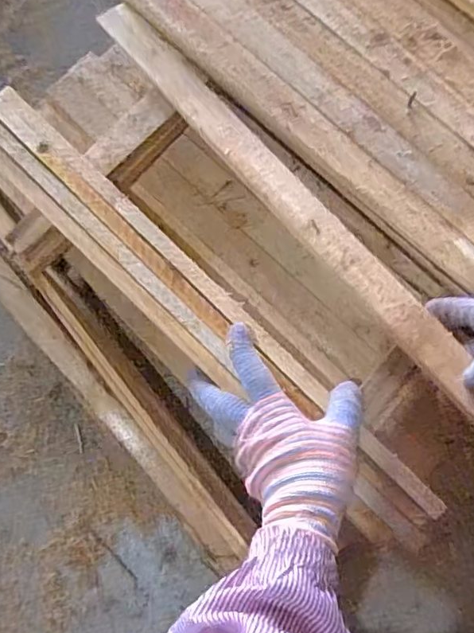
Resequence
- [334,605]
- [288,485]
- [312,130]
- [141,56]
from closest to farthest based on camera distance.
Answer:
1. [334,605]
2. [288,485]
3. [312,130]
4. [141,56]

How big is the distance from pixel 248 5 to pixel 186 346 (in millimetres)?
332

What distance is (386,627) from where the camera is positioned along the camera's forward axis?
492 millimetres

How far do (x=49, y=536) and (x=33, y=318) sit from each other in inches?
8.09

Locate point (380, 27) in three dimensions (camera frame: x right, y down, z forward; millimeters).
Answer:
(131, -264, 513)

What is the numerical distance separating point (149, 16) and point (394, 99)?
245mm

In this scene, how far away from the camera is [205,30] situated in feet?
1.721

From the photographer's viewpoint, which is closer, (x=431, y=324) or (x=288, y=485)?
(x=288, y=485)

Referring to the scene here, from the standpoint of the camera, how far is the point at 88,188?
18.82 inches

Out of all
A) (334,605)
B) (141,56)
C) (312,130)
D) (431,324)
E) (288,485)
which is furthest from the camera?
(141,56)

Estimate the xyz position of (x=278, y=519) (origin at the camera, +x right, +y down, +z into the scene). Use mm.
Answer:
(26, 126, 341)

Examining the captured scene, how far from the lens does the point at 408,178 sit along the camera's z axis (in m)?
0.470

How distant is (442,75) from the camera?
494 millimetres

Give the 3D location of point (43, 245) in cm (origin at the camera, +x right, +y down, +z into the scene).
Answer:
(-17.6, -6.4, 51.4)

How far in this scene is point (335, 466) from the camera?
1.179 feet

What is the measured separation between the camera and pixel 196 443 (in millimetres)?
497

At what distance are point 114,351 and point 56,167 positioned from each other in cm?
16.8

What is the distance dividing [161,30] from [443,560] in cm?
55.8

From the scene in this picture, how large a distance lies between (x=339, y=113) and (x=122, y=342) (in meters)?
0.285

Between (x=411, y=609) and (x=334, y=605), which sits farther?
(x=411, y=609)

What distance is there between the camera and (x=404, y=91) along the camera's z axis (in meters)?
0.491

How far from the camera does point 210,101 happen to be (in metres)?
0.510

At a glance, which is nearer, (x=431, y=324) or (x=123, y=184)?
(x=431, y=324)
